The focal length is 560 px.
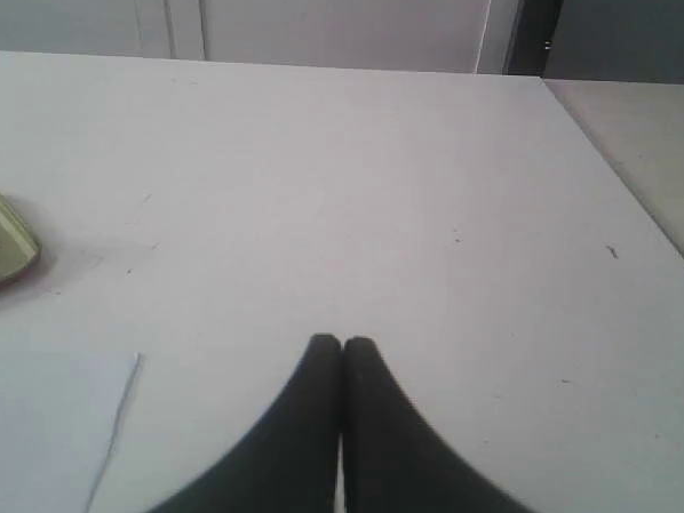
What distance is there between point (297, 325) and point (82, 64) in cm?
51.8

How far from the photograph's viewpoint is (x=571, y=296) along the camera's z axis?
392 millimetres

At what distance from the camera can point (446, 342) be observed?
0.356 metres

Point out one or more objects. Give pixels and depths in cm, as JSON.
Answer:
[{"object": "white paper", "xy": [41, 434], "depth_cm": 30.1}]

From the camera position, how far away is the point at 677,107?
0.660 metres

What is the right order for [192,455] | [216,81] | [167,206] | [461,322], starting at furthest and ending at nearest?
[216,81]
[167,206]
[461,322]
[192,455]

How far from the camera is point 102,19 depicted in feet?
2.691

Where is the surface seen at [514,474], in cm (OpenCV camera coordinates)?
(8.5, 10.8, 28.9)

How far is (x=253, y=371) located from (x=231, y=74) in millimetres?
460

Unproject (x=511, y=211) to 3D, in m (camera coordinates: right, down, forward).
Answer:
(0.142, -0.038, 0.472)

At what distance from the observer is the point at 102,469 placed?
0.942ft

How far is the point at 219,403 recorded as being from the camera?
1.043ft

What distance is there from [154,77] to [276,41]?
0.769 ft

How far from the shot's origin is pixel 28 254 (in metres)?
0.403

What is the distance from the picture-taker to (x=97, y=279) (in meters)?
0.395

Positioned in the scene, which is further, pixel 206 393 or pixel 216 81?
pixel 216 81

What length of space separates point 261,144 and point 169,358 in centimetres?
26.9

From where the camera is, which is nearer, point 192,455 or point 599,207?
point 192,455
